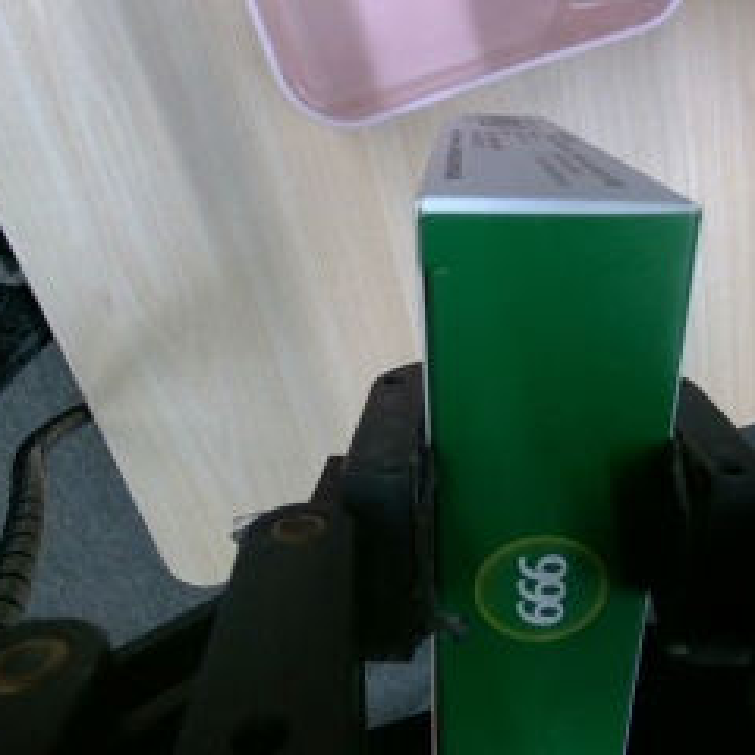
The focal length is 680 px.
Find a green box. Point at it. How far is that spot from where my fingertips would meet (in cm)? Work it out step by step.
Where the fingertips would meet: at (524, 428), depth ≈ 11.2 cm
Green box: at (558, 234), depth ≈ 7.2 cm
Forward = object depth - fingertip depth = 7.2 - 11.2 = -4.0 cm
Right of the fingertips ≈ 0.0 cm
Down from the fingertips ≈ -2.4 cm
Distance = √(forward² + right² + down²) = √((-4.0)² + 0.0² + (-2.4)²) = 4.7 cm
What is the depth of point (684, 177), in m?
0.41
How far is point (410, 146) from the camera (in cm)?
36.9
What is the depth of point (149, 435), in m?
0.40
